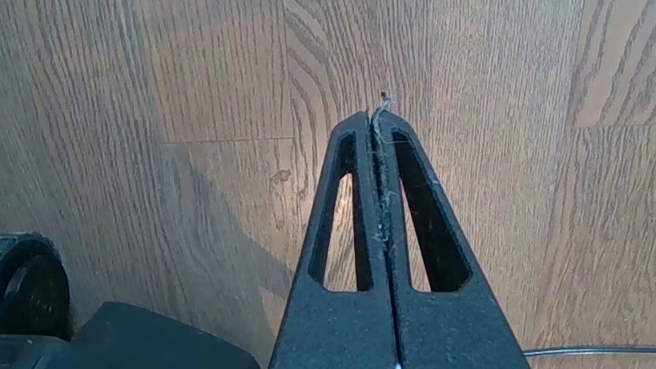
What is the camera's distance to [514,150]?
47.8cm

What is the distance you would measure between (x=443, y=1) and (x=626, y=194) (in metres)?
0.264

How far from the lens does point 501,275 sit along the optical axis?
54.2 cm

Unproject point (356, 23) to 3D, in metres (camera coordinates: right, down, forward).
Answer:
(0.024, -0.137, 0.431)

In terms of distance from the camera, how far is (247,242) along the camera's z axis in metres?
0.538

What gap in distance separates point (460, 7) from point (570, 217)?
0.237 m

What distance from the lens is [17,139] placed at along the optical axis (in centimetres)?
49.2

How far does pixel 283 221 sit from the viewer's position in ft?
1.725

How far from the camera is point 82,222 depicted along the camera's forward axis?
0.534 metres

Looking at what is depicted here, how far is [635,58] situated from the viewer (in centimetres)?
43.6

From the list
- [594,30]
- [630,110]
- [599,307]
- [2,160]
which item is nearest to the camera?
[594,30]

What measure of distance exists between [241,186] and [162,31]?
163mm

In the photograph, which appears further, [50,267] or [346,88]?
[50,267]

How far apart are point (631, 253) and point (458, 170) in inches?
8.10

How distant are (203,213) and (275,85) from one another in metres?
0.156

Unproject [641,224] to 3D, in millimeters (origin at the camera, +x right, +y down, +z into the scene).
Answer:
(311, 39, 511)

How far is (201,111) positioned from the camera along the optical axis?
0.473 meters

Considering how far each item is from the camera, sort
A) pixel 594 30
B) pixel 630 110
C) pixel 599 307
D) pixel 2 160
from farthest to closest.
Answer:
pixel 599 307, pixel 2 160, pixel 630 110, pixel 594 30

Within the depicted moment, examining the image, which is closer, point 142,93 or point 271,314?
point 142,93

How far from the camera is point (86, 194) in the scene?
51.7 centimetres

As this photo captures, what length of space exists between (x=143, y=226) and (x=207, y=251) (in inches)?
2.77

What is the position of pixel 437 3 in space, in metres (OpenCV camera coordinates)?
(0.091, -0.151, 0.420)

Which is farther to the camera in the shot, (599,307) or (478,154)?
(599,307)
